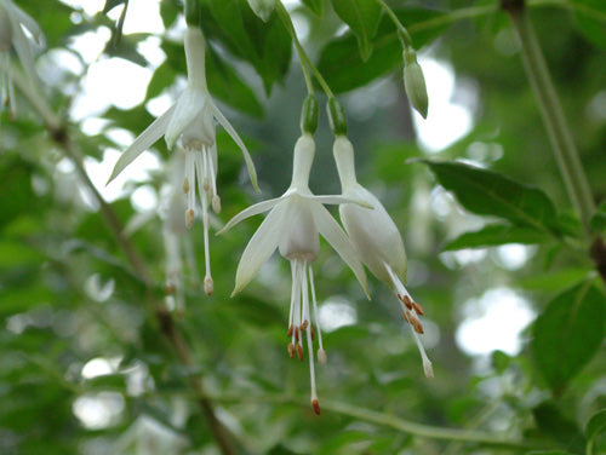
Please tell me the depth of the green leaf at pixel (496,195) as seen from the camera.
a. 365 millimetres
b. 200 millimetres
b. 200 millimetres
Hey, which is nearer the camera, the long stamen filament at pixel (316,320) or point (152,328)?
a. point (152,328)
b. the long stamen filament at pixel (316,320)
b. the long stamen filament at pixel (316,320)
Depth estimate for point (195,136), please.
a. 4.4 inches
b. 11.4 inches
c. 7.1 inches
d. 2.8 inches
c. 7.1 inches
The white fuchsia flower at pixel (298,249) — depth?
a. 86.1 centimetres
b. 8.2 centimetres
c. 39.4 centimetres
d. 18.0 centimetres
d. 18.0 centimetres
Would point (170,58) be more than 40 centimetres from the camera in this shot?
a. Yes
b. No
b. No
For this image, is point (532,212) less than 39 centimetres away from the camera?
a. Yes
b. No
a. Yes
